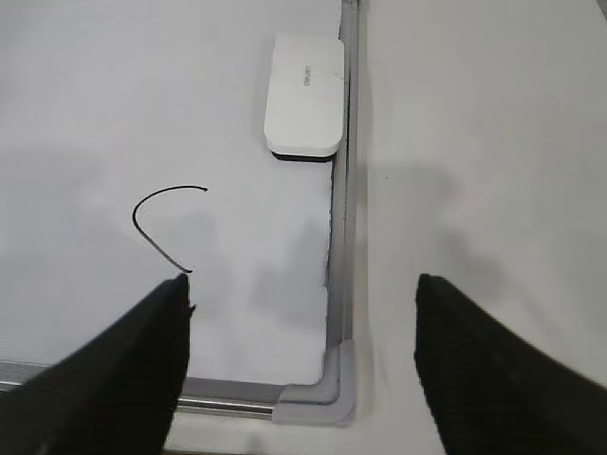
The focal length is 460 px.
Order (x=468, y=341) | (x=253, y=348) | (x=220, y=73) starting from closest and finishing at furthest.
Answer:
(x=468, y=341) < (x=253, y=348) < (x=220, y=73)

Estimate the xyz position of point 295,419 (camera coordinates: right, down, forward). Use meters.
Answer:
(-0.006, 0.124, 0.277)

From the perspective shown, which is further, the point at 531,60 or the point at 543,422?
the point at 531,60

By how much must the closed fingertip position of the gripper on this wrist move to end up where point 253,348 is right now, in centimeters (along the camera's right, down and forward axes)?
(-3.1, 6.0, 16.5)

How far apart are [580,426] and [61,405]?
0.072m

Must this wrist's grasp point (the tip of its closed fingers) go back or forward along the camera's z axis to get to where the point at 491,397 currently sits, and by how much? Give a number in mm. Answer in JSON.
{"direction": "back", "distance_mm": 43}

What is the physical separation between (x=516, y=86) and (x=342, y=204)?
21.9 cm

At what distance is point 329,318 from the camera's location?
297 mm

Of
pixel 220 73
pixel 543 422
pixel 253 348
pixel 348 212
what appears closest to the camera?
pixel 543 422

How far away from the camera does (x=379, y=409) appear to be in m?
0.285

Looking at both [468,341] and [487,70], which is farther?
[487,70]

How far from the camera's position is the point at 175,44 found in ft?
1.448

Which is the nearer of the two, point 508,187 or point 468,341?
point 468,341

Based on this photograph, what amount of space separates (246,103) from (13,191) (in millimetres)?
190

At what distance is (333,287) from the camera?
0.312 metres

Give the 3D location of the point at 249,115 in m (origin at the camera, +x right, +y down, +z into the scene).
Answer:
(-0.048, -0.081, 0.397)

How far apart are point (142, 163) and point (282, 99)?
120mm

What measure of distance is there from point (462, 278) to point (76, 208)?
0.928 feet

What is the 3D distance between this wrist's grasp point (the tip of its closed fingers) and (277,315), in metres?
0.182

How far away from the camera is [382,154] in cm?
39.0

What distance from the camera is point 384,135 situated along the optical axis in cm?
40.1

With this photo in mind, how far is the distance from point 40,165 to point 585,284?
1.354 feet

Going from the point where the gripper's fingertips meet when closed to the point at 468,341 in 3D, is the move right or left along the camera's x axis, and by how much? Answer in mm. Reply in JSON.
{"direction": "right", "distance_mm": 32}

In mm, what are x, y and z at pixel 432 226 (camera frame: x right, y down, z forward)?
(97, 12, 357)

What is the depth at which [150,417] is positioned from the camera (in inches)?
3.64

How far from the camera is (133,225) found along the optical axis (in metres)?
0.334

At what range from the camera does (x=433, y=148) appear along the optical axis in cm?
39.6
